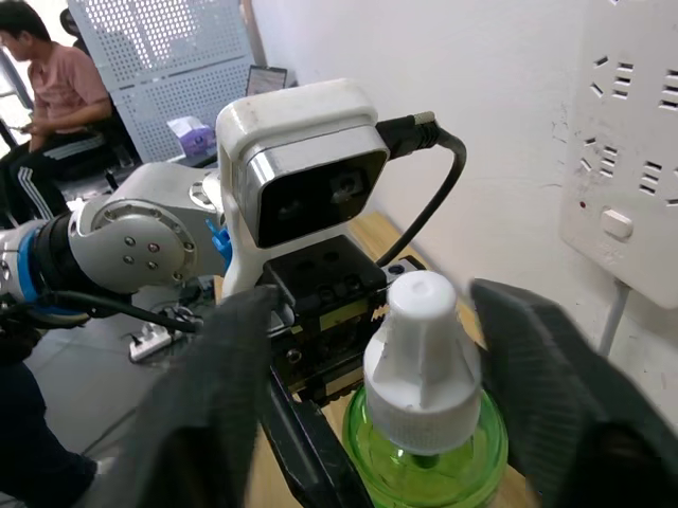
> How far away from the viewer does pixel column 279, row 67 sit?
About 105.5 centimetres
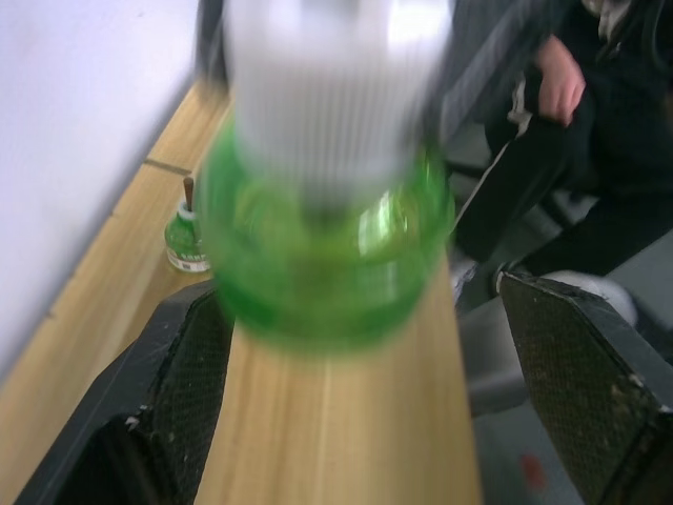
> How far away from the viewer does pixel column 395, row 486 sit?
About 25.0 centimetres
